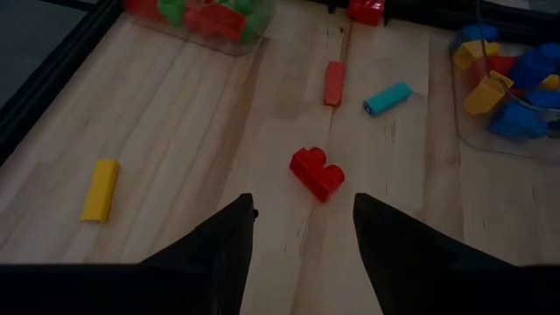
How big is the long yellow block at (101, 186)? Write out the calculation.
True size ≈ 7.5 cm
Endpoints: (93, 220), (108, 159)
Apparent size = √((108 - 93)² + (220 - 159)²) = 63 px
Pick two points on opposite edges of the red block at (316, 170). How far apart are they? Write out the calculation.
True size ≈ 6.3 cm
Endpoints: (297, 151), (335, 189)
Apparent size = √((335 - 297)² + (189 - 151)²) = 54 px
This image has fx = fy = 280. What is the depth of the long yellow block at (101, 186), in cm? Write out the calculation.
Distance = focal length × true size / apparent size = 280 × 7.5 / 63 = 33.3 cm
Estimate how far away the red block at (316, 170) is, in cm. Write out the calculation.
Distance = focal length × true size / apparent size = 280 × 6.3 / 54 = 32.7 cm
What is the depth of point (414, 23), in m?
0.507
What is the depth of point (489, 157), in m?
0.390
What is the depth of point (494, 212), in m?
0.355
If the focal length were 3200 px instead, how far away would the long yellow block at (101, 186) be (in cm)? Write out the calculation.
Distance = focal length × true size / apparent size = 3200 × 7.5 / 63 = 381.0 cm
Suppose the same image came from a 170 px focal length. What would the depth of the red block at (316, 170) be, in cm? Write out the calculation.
Distance = focal length × true size / apparent size = 170 × 6.3 / 54 = 19.8 cm
